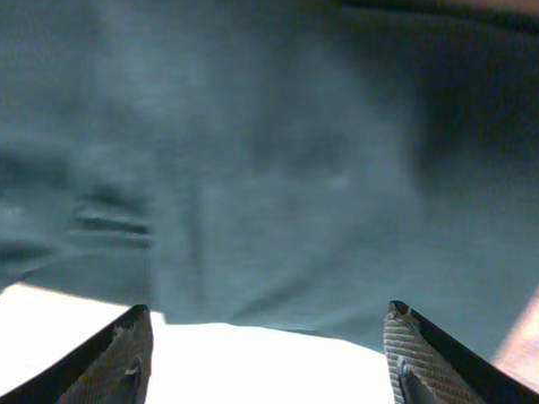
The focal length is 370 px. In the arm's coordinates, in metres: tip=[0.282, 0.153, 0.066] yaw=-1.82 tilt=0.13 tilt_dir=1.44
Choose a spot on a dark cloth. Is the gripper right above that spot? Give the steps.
Dark cloth: at (273, 162)
Going straight down, the gripper lands at: (289, 201)
Error right in the picture ≈ -0.007 m
Error up in the picture ≈ 0.018 m
Picture right, in the arm's axes = (cos(yaw), sin(yaw)) = (cos(-1.82), sin(-1.82)) = (-0.247, -0.969)
Picture up, in the arm's axes = (-sin(yaw), cos(yaw)) = (0.969, -0.247)
Move = error right × picture right + error up × picture up = -0.007 × (-0.247, -0.969) + 0.018 × (0.969, -0.247) = (0.019, 0.002) m
Goal = tip + move = (0.282, 0.153) + (0.019, 0.002) = (0.301, 0.155) m
Length of the move = √(0.019² + 0.002²) = 0.019 m
Lined up (within 0.02 m)? 0.019 < 0.02, so yes
